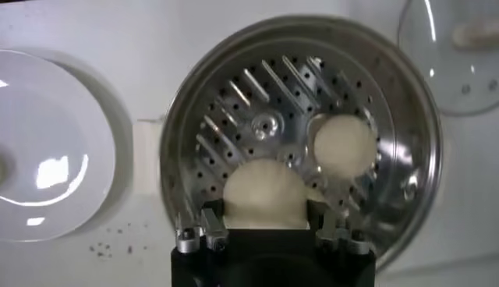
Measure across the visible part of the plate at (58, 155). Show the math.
Real size ≈ 29.9 cm
Edges: (57, 65), (57, 236)
Apparent size = 236 − 65 = 171 px
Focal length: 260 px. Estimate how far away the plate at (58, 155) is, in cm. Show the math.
Distance from the camera = focal length × real size ÷ apparent size = 260 × 29.9 ÷ 171 = 45.5 cm
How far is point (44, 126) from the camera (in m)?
0.437
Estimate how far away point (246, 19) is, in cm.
44.2
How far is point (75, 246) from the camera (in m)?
0.480
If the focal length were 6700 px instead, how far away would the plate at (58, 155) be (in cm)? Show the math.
Distance from the camera = focal length × real size ÷ apparent size = 6700 × 29.9 ÷ 171 = 1171.5 cm
